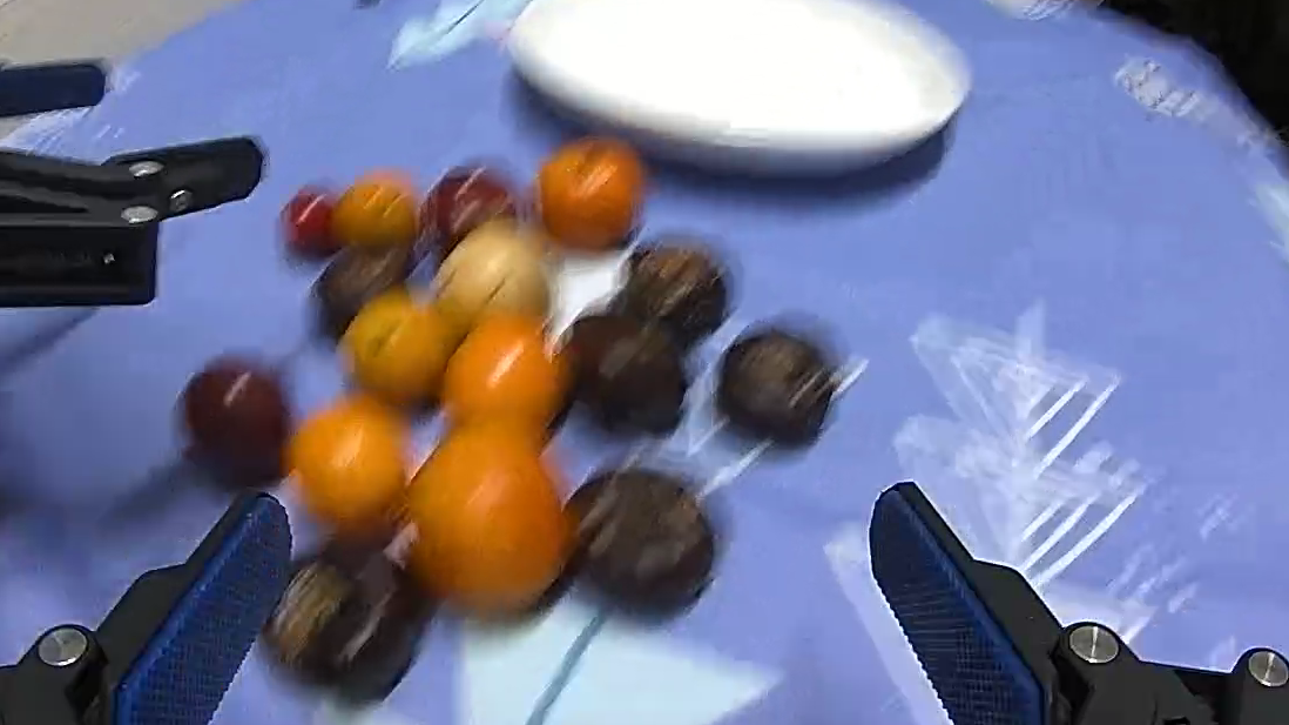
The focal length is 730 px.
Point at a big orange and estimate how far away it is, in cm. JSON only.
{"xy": [492, 542], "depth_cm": 15.7}
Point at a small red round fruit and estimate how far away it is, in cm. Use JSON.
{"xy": [309, 213], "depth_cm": 28.0}
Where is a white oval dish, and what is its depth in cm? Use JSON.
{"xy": [733, 64], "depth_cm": 41.8}
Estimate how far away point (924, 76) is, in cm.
38.0
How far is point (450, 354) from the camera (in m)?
0.222
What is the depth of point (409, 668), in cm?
16.3
